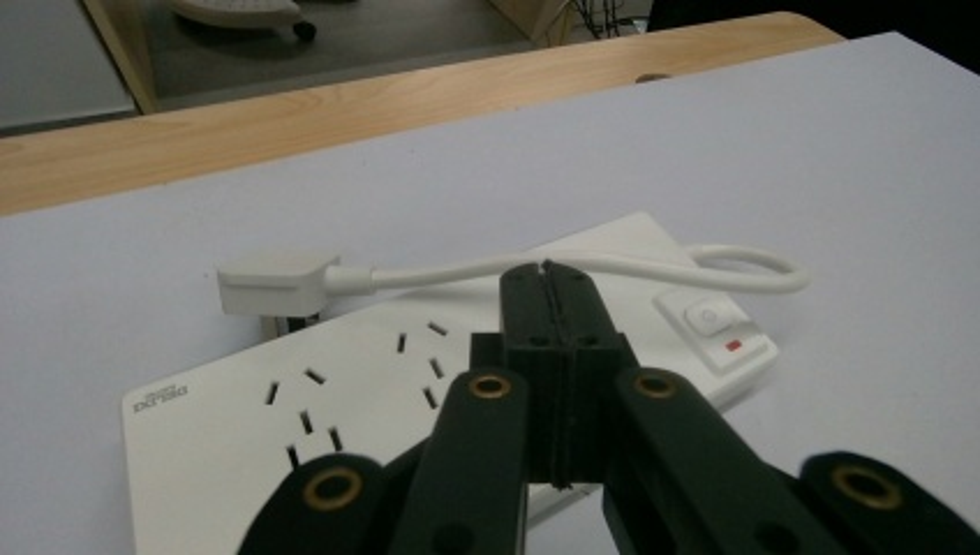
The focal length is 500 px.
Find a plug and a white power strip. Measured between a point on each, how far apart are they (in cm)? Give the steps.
Plug: at (271, 283), depth ≈ 16.9 cm
White power strip: at (331, 389), depth ≈ 16.1 cm
Gap in the image plane ≈ 4.1 cm
Depth gap = 16.9 − 16.1 = 0.8 cm
Total distance = √(gap in the image plane² + depth gap²) = √(4.1² + 0.8²) = 4.2 cm
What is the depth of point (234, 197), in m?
0.245
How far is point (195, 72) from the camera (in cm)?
139.2
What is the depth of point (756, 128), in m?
0.327
